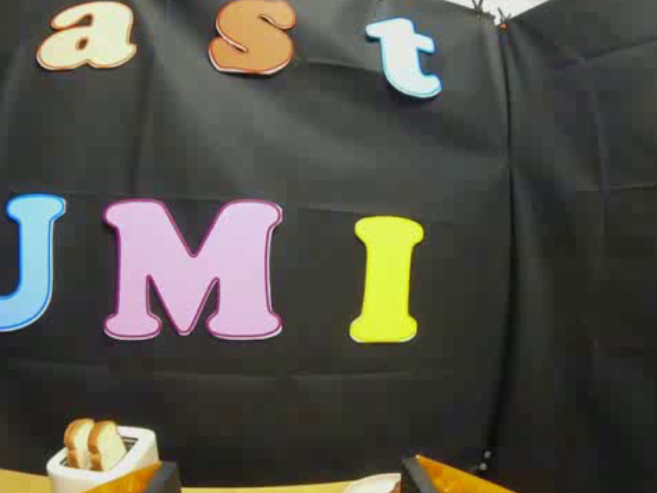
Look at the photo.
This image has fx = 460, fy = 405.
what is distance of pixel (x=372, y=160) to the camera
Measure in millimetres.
1036mm
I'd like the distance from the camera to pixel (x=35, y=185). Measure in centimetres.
77.9cm
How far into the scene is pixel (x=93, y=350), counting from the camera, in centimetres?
79.1cm
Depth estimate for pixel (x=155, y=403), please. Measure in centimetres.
81.4cm
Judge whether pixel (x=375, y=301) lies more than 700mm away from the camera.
yep
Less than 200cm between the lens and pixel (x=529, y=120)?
yep
